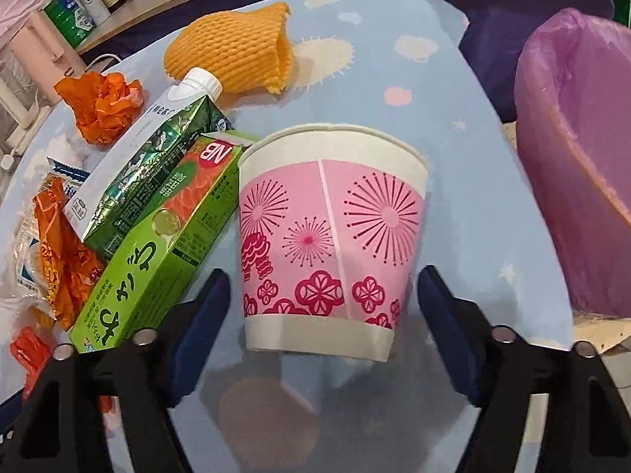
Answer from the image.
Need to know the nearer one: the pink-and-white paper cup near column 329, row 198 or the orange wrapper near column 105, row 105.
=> Looks like the pink-and-white paper cup.
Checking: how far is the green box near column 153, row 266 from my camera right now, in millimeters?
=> 129 millimeters, roughly.
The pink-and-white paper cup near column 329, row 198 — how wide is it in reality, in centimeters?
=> Around 7.2 centimeters, I'd say.
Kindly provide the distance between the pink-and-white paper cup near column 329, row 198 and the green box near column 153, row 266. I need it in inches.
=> ~3.6 inches
